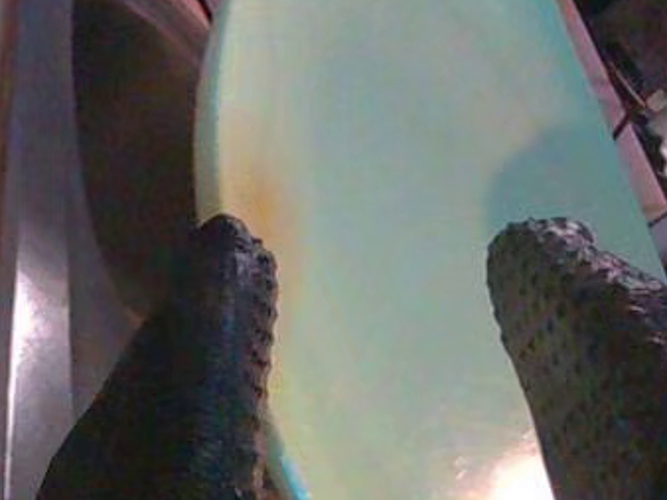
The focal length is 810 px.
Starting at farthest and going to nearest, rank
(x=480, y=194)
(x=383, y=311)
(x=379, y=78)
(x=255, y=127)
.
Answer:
(x=480, y=194), (x=379, y=78), (x=383, y=311), (x=255, y=127)

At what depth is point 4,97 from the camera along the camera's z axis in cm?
23.1

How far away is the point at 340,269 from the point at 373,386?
0.083 feet

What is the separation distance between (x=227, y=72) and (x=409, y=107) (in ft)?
0.307

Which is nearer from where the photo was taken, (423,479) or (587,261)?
(587,261)

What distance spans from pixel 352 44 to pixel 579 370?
0.137 metres

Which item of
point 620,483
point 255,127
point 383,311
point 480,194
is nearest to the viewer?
point 620,483

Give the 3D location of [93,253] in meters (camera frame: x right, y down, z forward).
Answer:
(-0.065, 0.001, 0.216)

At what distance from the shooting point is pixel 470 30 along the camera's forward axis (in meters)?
0.254

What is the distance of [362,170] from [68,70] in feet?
0.476

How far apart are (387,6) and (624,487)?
0.568 ft

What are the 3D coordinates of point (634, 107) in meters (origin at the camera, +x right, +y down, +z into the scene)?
(0.277, -0.131, 0.731)

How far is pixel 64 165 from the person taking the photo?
0.231 m

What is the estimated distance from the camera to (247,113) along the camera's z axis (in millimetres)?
143

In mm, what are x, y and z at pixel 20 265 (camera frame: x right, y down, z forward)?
(-71, 3, 179)

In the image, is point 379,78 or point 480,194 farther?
point 480,194

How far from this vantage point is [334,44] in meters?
0.191

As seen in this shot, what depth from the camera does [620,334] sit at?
0.075 m

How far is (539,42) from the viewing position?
0.279 m

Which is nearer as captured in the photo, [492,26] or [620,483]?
[620,483]

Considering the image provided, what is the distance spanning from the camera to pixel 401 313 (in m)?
0.185

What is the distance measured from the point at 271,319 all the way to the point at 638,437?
0.041 meters

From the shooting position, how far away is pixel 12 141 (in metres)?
0.211
